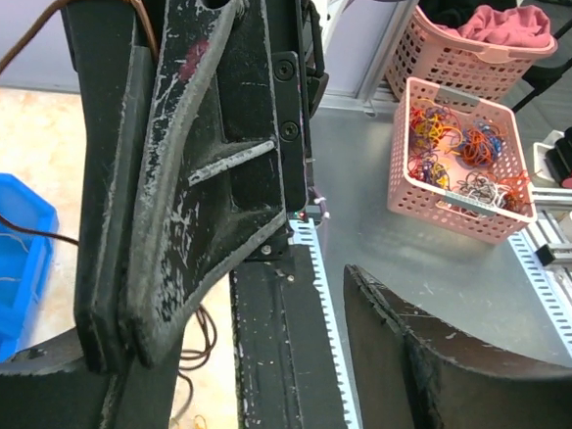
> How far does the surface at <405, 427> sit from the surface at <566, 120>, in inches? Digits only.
125.2
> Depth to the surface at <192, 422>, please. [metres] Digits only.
0.443
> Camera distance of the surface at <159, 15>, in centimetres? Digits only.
9.8
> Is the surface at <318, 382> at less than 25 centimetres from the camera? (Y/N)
N
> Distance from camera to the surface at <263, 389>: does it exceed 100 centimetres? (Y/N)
N
